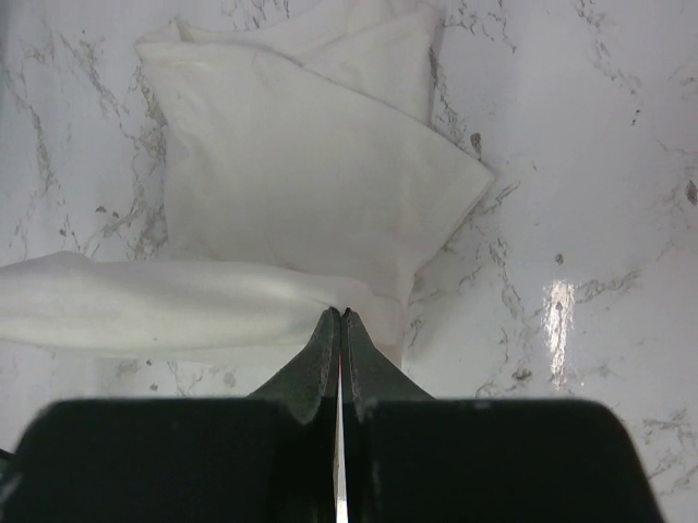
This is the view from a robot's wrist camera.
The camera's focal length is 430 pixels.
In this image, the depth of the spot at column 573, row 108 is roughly 26.6 cm.
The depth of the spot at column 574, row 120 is 26.7 cm.
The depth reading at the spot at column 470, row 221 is 29.6 cm.
